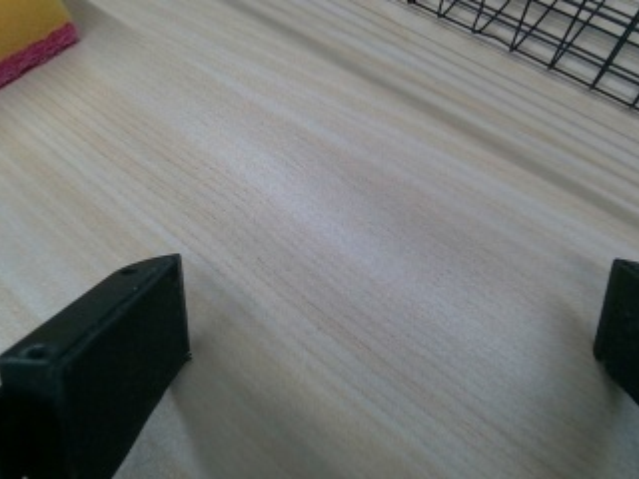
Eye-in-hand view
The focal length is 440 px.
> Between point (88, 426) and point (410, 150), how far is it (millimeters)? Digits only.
99
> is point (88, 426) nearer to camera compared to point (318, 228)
yep
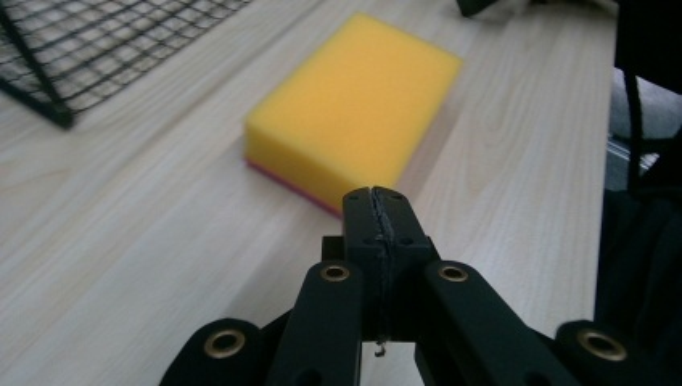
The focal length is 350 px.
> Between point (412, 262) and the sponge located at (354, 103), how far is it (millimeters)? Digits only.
106
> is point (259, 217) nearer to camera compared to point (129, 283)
nope
